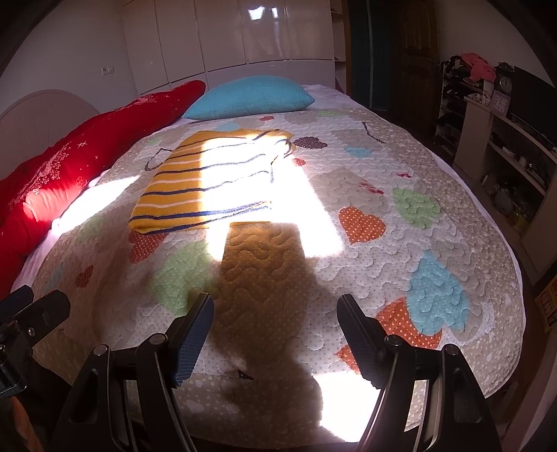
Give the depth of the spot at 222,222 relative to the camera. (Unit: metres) about 0.265 m
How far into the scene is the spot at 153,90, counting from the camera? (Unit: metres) about 1.597 m
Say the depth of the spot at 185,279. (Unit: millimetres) about 210 mm
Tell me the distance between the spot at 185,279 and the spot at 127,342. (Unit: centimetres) about 9.8 cm
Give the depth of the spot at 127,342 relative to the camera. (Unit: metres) about 0.163 m
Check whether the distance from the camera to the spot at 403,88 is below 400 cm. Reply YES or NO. YES
